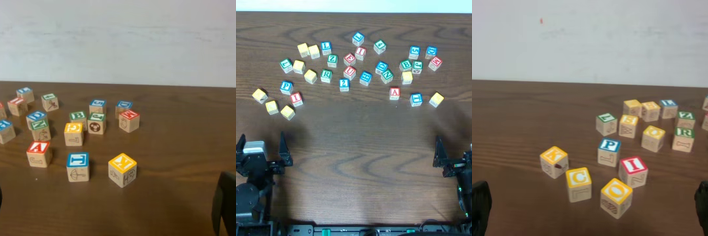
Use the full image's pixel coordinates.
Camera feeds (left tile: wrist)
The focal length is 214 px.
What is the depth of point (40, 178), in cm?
32.0
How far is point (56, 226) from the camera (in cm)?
25.5
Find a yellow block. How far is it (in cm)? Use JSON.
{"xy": [123, 168], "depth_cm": 29.3}
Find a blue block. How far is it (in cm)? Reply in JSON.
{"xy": [77, 163], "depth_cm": 30.3}
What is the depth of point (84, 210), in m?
0.272
